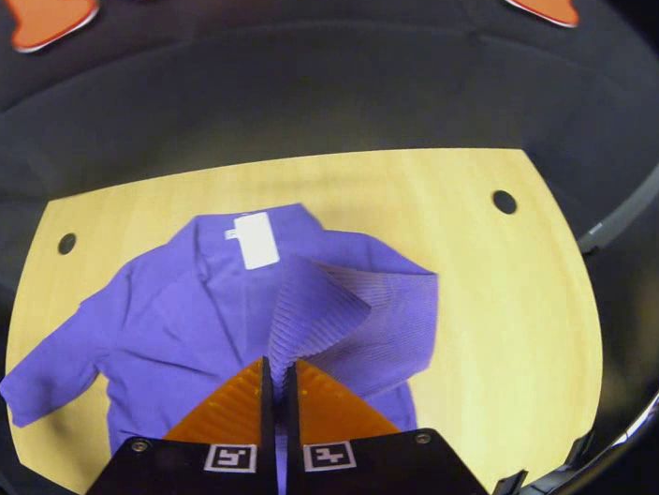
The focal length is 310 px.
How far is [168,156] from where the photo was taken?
42.9cm

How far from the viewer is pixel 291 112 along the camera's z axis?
37.4 centimetres

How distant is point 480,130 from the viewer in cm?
44.9

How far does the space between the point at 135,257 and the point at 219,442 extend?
0.46 metres

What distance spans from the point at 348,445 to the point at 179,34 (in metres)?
0.36

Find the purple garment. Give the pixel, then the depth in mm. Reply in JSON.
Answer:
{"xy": [173, 327], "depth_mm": 351}

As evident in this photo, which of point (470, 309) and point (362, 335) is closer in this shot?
point (362, 335)

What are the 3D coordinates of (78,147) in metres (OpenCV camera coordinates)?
(-0.393, -0.187, 0.328)

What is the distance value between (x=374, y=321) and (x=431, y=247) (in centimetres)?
17.6

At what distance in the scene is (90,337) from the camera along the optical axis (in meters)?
0.34

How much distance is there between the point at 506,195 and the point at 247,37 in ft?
1.67

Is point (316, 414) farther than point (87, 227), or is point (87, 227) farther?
point (87, 227)

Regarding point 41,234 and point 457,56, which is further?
point 41,234

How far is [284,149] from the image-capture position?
1.554 feet

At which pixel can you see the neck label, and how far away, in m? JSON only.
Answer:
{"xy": [256, 239], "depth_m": 0.432}

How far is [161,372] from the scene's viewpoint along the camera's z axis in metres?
0.31

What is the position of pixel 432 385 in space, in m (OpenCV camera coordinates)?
(0.144, 0.200, 0.338)

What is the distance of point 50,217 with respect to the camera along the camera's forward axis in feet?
1.53

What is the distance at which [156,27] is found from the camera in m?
0.18
